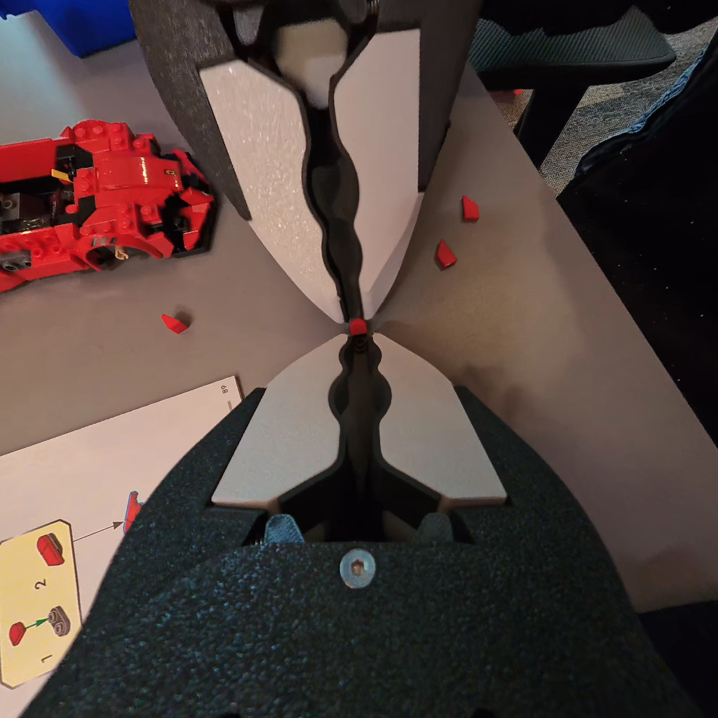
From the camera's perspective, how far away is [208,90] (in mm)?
89

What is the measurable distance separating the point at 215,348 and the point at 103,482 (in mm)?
72

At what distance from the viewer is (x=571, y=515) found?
2.38 inches

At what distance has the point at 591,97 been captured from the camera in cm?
114.8

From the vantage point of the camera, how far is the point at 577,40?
0.26m

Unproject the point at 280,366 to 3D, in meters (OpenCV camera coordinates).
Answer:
(-0.038, 0.004, 0.145)

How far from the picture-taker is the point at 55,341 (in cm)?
14.3

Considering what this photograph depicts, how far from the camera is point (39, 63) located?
18.9 centimetres

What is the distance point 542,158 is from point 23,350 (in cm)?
53.2

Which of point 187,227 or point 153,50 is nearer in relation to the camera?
point 153,50

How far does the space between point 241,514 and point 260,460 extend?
0.042 ft

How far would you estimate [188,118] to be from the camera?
0.302ft

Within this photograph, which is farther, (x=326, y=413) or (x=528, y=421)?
(x=528, y=421)

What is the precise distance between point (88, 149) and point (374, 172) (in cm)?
14.6

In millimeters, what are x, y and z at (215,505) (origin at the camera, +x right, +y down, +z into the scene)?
(-30, 31, 64)

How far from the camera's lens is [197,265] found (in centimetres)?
15.7

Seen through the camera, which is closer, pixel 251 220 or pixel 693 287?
pixel 251 220

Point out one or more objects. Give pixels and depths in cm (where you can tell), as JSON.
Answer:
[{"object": "grey table", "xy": [505, 349], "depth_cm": 15.1}, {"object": "small dark studded plate", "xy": [359, 344]}, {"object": "open instruction booklet", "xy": [97, 485], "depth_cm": 12.7}, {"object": "blue bin", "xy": [77, 23], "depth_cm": 17.7}, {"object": "chair", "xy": [563, 46], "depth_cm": 25.9}]
